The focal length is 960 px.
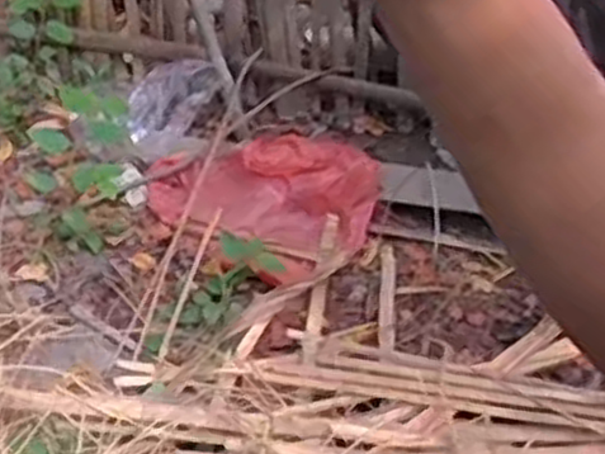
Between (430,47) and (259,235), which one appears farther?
(259,235)

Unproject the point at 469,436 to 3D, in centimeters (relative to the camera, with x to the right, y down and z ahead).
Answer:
(20.3, 25.8, 120.8)

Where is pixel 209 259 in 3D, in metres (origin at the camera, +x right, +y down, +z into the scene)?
(-0.146, 0.051, 1.500)

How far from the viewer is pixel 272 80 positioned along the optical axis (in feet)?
6.043

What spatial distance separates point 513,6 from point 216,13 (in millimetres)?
1560

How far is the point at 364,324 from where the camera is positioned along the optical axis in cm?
143.4

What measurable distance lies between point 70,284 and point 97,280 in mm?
42

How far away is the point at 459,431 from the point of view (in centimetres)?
121.2

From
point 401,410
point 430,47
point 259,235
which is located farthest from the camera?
point 259,235

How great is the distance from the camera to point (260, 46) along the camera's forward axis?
6.070ft

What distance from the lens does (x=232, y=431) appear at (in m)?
1.155

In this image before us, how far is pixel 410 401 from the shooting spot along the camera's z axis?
1.262 metres

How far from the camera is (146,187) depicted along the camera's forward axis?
1667mm

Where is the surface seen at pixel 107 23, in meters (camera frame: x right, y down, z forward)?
(-0.382, -0.397, 1.867)

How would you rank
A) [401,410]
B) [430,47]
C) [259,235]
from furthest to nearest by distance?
[259,235], [401,410], [430,47]

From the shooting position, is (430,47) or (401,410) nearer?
(430,47)

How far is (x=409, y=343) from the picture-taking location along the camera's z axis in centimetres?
141.5

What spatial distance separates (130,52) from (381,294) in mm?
756

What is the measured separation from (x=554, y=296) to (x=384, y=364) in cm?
89.4

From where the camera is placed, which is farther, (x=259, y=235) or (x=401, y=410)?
(x=259, y=235)

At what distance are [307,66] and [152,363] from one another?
29.77 inches

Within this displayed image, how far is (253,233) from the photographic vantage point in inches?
62.11
